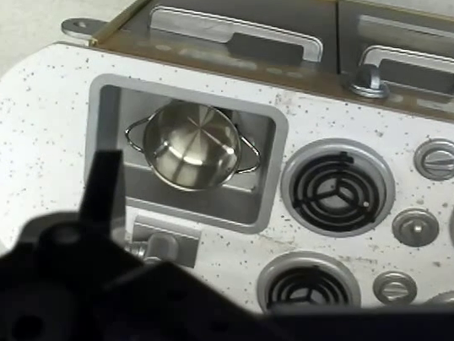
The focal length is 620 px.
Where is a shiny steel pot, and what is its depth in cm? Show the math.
Pixel: (191, 144)
Endpoints: (161, 107), (222, 184)
Size in pixels = √((222 − 161)² + (184 − 107)²) = 98 px
Actual size ≈ 13.3 cm
Depth = focal length × actual size ÷ size in pixels = 620 × 13.3 ÷ 98 = 84.1 cm
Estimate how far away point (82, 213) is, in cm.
12.7
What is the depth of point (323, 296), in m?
0.829
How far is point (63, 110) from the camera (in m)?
0.824
